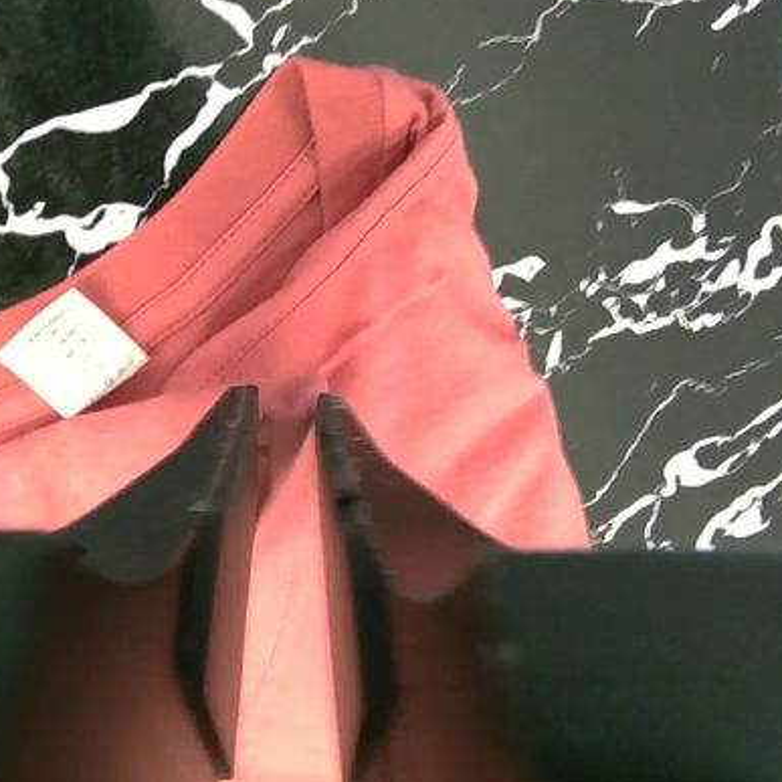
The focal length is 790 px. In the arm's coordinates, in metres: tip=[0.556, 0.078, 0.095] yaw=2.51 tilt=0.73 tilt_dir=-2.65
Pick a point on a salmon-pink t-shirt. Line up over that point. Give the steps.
Salmon-pink t-shirt: pixel (318, 263)
Where the gripper would land: (202, 341)
Gap right in the image ≈ 0.028 m
Gap up in the image ≈ 0.021 m
Image right, in the arm's axes = (cos(yaw), sin(yaw)) = (cos(2.51), sin(2.51)) = (-0.807, 0.590)
Image up, in the arm's axes = (-sin(yaw), cos(yaw)) = (-0.590, -0.807)
Move = gap right * image right + gap up * image up = 0.028 * (-0.807, 0.590) + 0.021 * (-0.590, -0.807) = (-0.035, 0.000) m
Target = tip + move = (0.556, 0.078) + (-0.035, 0.000) = (0.521, 0.078) m
Length of the move = sqrt((-0.035)^2 + 0.000^2) = 0.035 m
Lined up before the move (within 0.02 m)? 0.035 >= 0.02, so no
